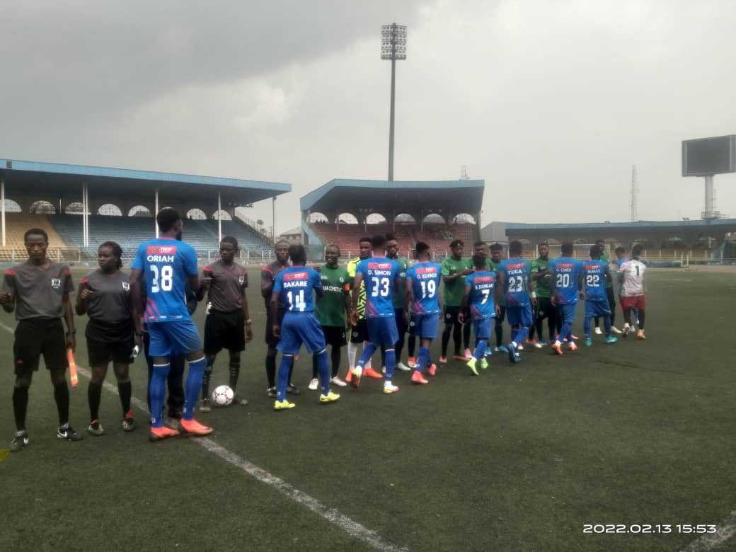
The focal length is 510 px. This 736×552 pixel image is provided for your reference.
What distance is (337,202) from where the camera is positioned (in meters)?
53.2

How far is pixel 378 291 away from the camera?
6.42 meters

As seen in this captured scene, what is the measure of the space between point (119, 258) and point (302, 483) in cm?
298

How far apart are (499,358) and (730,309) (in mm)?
10261

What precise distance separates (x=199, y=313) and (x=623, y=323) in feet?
36.1

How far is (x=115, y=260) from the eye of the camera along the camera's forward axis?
5.01m

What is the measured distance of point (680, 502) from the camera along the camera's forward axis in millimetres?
3473

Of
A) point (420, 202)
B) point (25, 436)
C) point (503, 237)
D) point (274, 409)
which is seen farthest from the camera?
point (503, 237)

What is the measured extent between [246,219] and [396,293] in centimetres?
5180

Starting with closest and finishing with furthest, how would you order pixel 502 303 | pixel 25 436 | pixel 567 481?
pixel 567 481 → pixel 25 436 → pixel 502 303

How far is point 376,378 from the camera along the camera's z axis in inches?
284

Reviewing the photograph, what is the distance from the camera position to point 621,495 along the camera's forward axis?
11.8 ft

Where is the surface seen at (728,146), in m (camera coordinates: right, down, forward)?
(38.93, -14.02, 55.38)

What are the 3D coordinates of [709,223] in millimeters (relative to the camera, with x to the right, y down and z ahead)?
(38577, -5956, 57938)

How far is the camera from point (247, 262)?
154 feet

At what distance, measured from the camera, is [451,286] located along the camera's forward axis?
807 cm

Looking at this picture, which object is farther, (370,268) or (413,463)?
(370,268)

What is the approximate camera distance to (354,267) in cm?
753

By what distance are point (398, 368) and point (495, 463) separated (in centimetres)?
374

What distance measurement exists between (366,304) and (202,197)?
50.4 metres

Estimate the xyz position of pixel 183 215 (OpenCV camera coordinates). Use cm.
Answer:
(-1995, -655, 5550)

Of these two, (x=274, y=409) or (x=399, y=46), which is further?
(x=399, y=46)

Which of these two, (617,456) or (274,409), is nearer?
(617,456)
